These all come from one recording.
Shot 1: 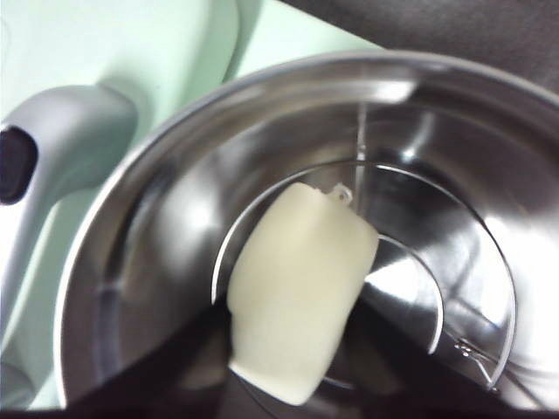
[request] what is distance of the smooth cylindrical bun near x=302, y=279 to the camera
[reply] About 10.3 centimetres
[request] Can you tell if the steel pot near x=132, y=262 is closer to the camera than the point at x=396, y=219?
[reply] Yes
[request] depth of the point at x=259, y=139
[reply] About 13.1 centimetres
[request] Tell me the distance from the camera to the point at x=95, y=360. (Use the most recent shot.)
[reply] About 11.0 centimetres
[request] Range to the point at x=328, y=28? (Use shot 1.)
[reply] About 17.0 centimetres
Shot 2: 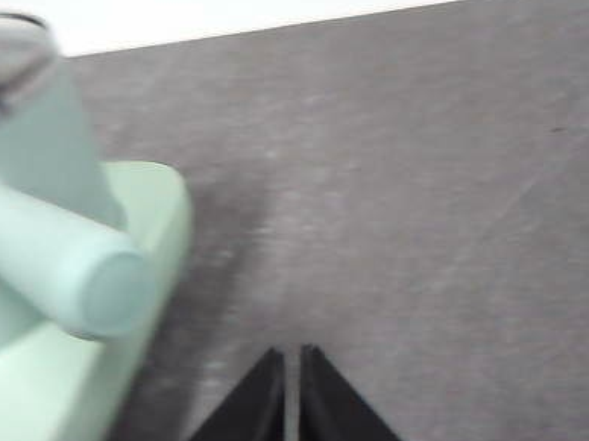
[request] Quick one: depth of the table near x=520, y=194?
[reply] About 37.7 centimetres
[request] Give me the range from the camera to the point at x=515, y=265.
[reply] About 32.9 centimetres
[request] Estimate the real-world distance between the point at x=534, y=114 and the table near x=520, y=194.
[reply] About 9.8 centimetres
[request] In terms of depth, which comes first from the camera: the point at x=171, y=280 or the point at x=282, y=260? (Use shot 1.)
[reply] The point at x=282, y=260
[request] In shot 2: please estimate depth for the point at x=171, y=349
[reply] About 32.9 centimetres
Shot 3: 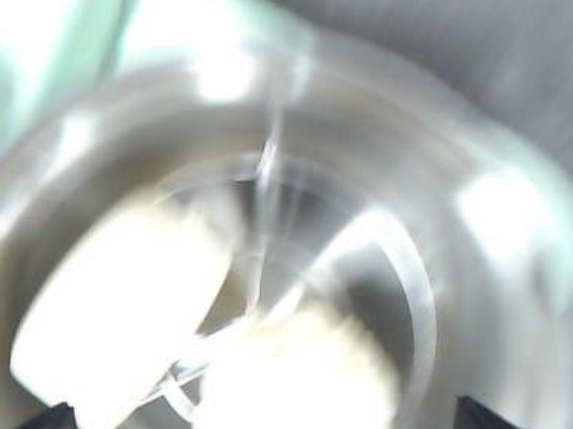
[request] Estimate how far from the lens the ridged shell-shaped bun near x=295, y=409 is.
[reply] About 17.5 centimetres
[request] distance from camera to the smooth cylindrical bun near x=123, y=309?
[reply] About 16.8 centimetres
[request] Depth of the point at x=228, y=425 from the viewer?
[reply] About 18.5 centimetres
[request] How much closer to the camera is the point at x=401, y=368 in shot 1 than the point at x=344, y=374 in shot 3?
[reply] 10.4 centimetres
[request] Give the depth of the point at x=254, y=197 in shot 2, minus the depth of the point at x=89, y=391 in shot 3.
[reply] 25.4 centimetres
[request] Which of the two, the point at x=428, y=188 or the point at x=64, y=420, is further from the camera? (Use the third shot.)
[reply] The point at x=428, y=188
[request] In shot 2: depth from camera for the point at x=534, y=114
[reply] About 45.0 centimetres
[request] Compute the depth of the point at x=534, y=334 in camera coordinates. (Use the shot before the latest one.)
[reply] About 29.2 centimetres
